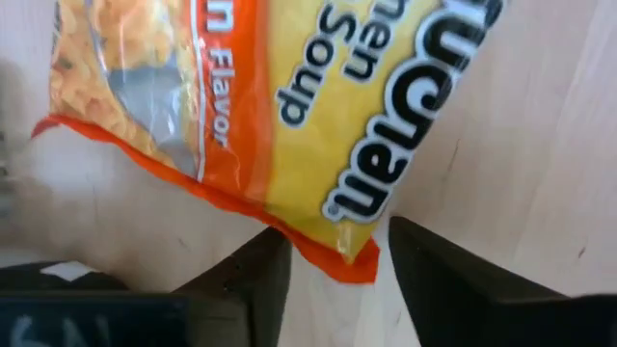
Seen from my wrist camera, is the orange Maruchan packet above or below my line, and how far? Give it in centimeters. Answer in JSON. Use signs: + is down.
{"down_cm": -4.7}
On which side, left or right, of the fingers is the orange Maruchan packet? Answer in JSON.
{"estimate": "left"}
